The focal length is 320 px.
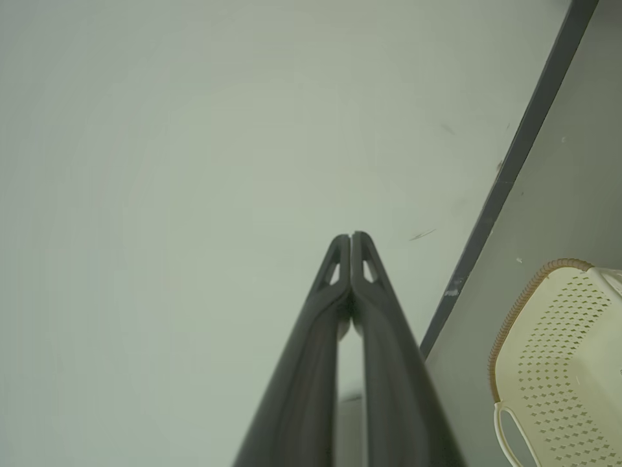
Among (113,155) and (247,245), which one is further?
(247,245)

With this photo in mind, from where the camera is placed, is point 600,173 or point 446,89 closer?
point 600,173

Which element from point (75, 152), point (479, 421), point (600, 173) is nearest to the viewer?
point (600, 173)

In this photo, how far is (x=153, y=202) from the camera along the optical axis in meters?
0.578

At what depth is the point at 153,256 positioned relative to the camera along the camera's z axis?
0.653m

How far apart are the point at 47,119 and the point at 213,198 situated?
0.251m

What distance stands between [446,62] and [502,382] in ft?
1.629

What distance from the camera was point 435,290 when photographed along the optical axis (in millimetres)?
879

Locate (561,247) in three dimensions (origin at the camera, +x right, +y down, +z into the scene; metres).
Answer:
(0.389, 0.022, 0.466)

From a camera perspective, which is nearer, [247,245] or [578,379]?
[578,379]

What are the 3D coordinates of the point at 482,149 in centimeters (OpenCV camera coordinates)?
(32.9, -16.2, 59.0)

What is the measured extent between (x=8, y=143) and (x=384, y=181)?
592mm

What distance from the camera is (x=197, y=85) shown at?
0.458 m

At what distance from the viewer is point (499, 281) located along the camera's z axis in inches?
23.97

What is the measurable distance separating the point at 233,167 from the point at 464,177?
0.449 meters

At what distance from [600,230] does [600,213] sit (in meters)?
0.024

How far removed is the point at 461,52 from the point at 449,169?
21.5 cm

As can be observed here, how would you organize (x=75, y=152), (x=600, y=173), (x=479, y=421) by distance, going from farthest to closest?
(x=479, y=421)
(x=75, y=152)
(x=600, y=173)

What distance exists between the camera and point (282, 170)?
1.873ft

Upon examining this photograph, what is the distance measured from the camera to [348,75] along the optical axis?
1.547ft

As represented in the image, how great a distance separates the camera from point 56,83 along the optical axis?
429 millimetres

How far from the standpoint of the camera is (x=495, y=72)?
0.493m

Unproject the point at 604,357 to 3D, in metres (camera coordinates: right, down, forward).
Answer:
(0.397, 0.168, 0.397)
